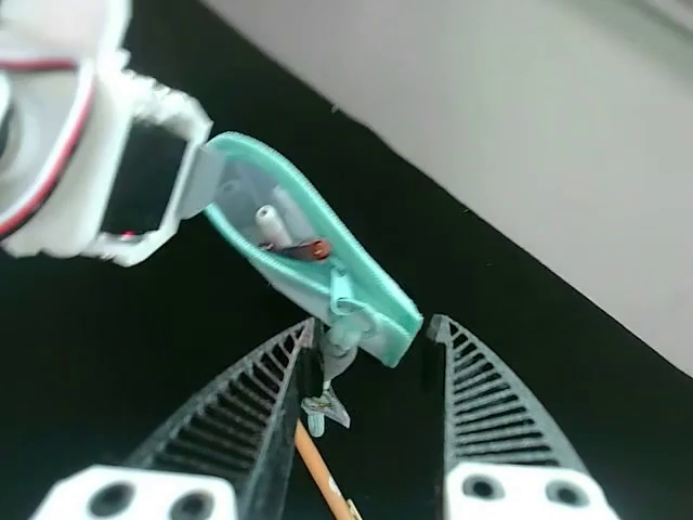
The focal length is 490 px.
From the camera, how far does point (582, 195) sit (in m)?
0.40

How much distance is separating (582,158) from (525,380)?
0.19 m

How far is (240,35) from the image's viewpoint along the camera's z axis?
54.6 cm

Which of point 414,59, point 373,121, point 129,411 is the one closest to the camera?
point 129,411

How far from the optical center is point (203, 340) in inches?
15.02

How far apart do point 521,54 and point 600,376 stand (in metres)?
0.29

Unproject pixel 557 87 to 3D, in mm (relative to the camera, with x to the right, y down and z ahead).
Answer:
(144, -125, 354)

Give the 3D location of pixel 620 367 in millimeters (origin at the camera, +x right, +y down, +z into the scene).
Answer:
(243, 99, 452)

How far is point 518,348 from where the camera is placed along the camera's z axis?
43.9 cm

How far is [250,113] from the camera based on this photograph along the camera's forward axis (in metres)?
0.53

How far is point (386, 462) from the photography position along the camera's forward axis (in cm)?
36.2

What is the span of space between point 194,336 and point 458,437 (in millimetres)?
329

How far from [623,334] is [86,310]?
473 mm

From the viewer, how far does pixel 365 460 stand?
36.0 centimetres

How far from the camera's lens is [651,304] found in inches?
16.75

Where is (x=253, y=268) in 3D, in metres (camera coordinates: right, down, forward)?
(-0.090, 0.007, 0.425)

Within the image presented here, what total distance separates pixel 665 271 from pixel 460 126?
20.6 cm

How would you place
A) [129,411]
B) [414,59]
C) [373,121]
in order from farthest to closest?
1. [373,121]
2. [414,59]
3. [129,411]

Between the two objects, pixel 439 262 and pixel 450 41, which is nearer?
pixel 450 41

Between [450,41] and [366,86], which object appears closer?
[450,41]

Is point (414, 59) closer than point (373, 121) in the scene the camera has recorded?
Yes

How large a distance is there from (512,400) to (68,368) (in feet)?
1.15

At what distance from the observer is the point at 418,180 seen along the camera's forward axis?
0.51m
